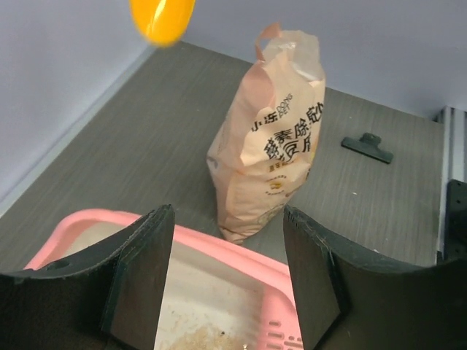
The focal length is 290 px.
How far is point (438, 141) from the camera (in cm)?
60.7
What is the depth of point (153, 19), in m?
0.274
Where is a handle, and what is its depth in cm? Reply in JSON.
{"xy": [271, 32], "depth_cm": 32.7}
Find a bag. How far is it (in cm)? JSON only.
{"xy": [261, 151], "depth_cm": 31.8}
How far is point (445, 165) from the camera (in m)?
0.575
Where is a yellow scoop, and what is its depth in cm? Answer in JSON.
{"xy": [161, 20], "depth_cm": 27.4}
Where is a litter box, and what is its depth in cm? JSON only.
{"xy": [228, 300], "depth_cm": 42.5}
